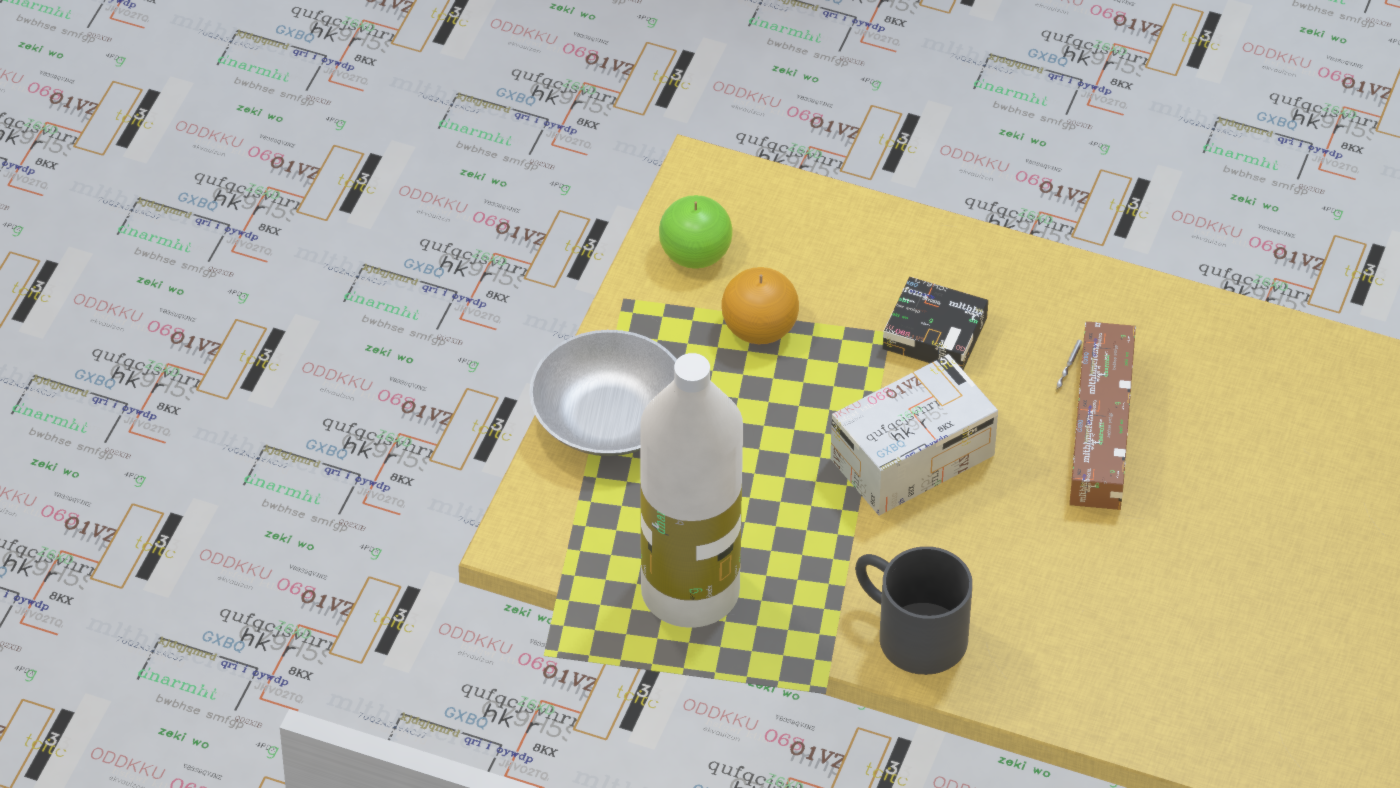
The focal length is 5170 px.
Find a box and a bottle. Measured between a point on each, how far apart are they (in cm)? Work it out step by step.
Box: pixel (913, 434), depth ≈ 463.0 cm
Bottle: pixel (691, 498), depth ≈ 443.1 cm
Offset across the image ≈ 20.5 cm
Depth offset = 463.0 - 443.1 = 19.9 cm
Straight-line distance = √(offset across the image² + depth offset²) = √(20.5² + 19.9²) = 28.6 cm
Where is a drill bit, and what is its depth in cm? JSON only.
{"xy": [1069, 364], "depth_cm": 476.3}
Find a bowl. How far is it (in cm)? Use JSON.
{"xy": [599, 389], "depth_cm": 474.1}
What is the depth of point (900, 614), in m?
4.491
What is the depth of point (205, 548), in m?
5.688
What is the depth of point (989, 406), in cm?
465.1
